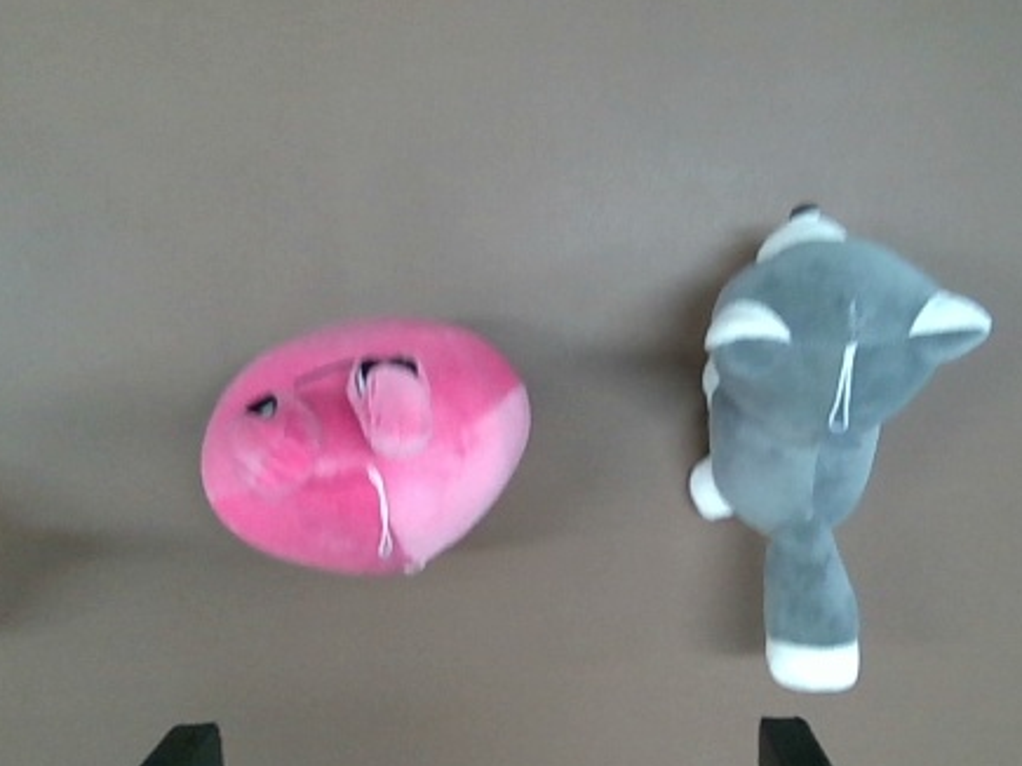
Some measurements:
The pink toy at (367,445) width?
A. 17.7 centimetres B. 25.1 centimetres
A. 17.7 centimetres
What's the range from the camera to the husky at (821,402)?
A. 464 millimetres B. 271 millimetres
A. 464 millimetres
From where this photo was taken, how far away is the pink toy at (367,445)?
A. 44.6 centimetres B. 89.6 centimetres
A. 44.6 centimetres
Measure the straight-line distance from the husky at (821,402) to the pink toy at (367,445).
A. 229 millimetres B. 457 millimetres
A. 229 millimetres
